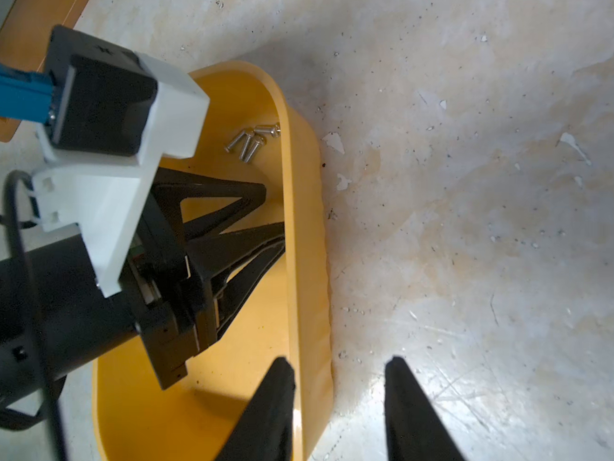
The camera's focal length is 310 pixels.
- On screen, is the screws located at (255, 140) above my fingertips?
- Yes.
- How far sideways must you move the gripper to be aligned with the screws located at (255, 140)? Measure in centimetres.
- Left: 5.2 centimetres.
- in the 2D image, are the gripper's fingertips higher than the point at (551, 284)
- No.
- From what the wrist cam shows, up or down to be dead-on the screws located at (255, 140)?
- Up.
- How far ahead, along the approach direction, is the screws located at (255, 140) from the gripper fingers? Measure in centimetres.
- 17.8 centimetres.
